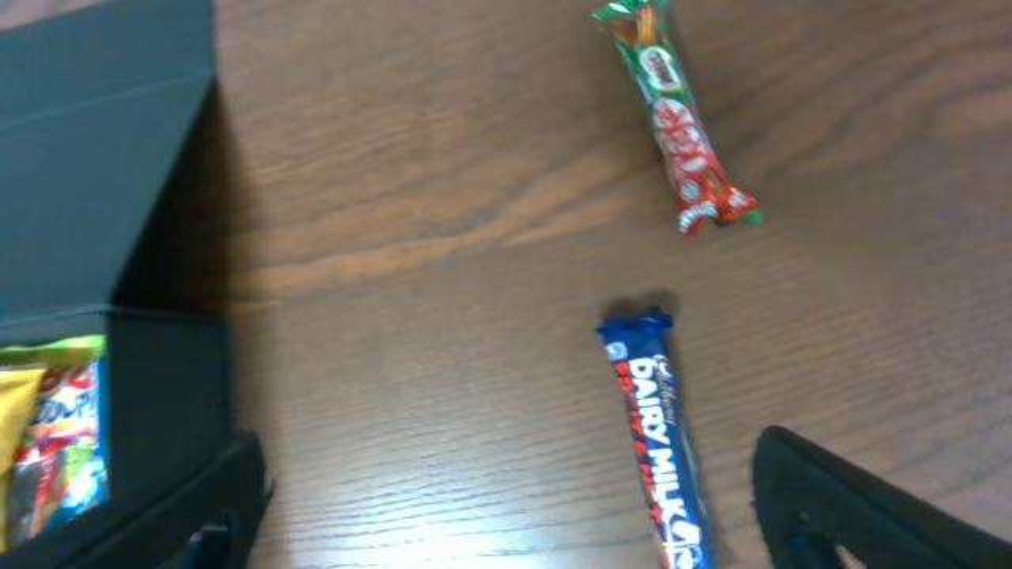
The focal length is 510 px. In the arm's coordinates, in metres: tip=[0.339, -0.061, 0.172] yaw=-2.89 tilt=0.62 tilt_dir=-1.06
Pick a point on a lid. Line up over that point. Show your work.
Lid: at (106, 68)
Where the gripper would land: (564, 404)
Error right in the image ≈ -0.314 m
Error up in the image ≈ 0.223 m
Image right, in the arm's axes = (cos(yaw), sin(yaw)) = (cos(-2.89), sin(-2.89)) = (-0.969, -0.249)
Image up, in the arm's axes = (-sin(yaw), cos(yaw)) = (0.249, -0.969)
Move = error right × image right + error up × image up = -0.314 × (-0.969, -0.249) + 0.223 × (0.249, -0.969) = (0.360, -0.138) m
New position = tip + move = (0.339, -0.061) + (0.360, -0.138) = (0.699, -0.199) m
Length of the move = √(0.360² + (-0.138)²) = 0.386 m
Lined up already (within 0.02 m)? 0.386 ≥ 0.02, so no
